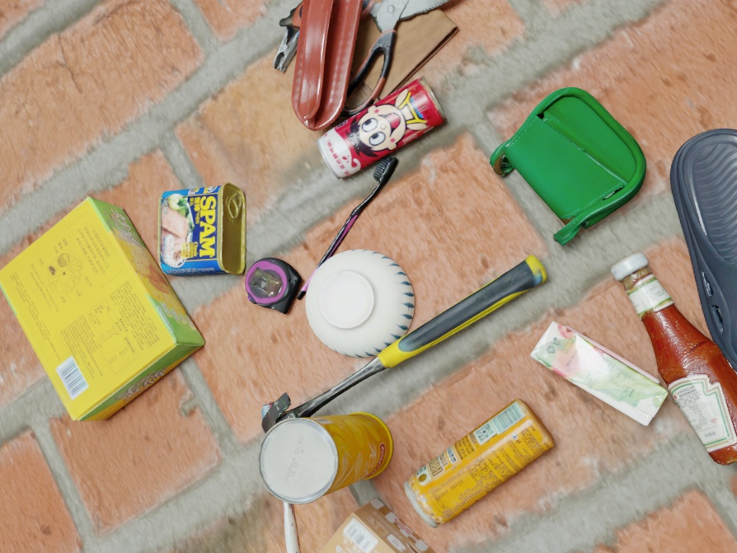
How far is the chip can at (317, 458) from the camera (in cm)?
70.4
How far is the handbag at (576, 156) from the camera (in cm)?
74.7
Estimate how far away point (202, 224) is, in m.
0.827
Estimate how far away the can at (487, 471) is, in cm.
74.2
